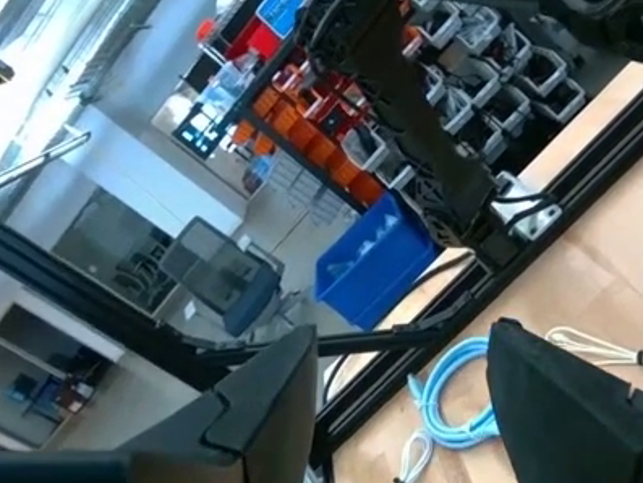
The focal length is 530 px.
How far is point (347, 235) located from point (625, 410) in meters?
2.59

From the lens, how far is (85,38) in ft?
15.89

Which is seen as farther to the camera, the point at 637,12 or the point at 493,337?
the point at 637,12

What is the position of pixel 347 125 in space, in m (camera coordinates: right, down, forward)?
(0.126, -0.540, 2.469)

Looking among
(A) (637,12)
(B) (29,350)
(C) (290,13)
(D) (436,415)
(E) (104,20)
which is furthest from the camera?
(B) (29,350)

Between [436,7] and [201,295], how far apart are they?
2.34 metres

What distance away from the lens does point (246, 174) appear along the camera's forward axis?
5360 millimetres

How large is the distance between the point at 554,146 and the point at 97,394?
5.63 m

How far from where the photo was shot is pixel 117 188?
5.33m

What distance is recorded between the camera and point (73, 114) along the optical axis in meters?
5.16

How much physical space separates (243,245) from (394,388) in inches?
122.24

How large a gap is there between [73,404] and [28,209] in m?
1.95

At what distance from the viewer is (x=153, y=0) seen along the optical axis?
193.19 inches

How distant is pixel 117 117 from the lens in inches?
205.14

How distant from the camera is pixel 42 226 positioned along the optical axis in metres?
5.28

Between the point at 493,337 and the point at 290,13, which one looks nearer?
the point at 493,337

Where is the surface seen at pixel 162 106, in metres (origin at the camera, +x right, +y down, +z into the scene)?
(-1.519, -1.301, 5.176)

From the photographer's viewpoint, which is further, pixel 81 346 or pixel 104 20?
pixel 81 346

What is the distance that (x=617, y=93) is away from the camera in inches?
27.16

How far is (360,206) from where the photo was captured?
2.84 meters

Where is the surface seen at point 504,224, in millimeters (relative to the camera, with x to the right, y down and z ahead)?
(226, -21, 638)

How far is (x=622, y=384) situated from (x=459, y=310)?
0.59m

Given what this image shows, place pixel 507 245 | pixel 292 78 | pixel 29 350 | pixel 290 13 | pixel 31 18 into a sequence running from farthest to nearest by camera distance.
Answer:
1. pixel 29 350
2. pixel 31 18
3. pixel 292 78
4. pixel 290 13
5. pixel 507 245
